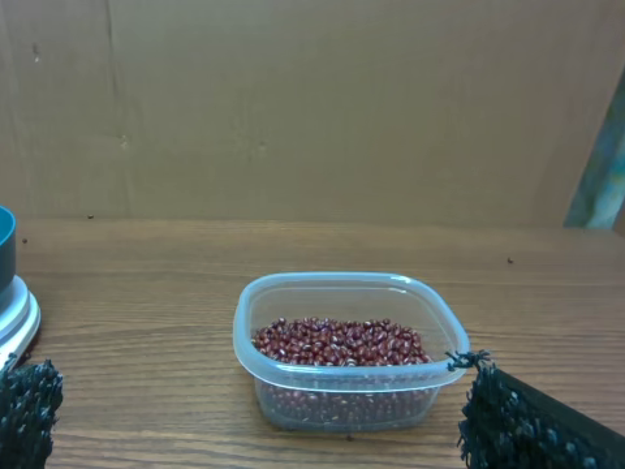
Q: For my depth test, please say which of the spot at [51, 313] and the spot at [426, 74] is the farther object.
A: spot at [426, 74]
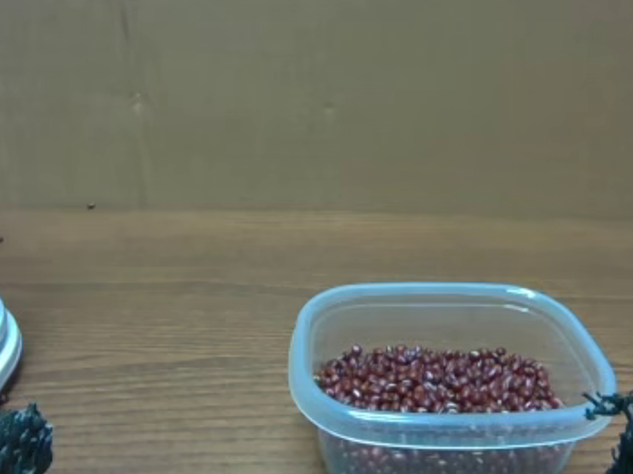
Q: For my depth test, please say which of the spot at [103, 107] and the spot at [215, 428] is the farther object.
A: spot at [103, 107]
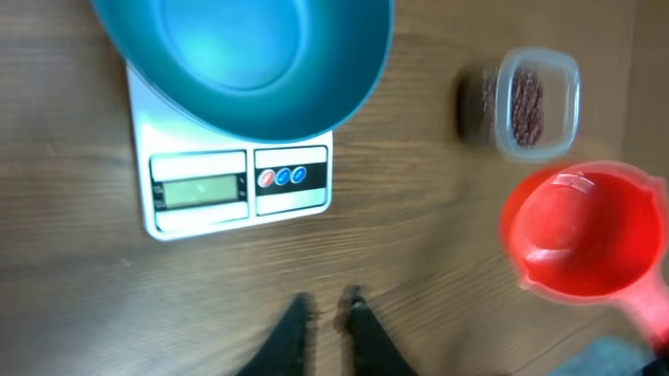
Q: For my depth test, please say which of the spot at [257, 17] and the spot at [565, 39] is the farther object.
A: spot at [565, 39]
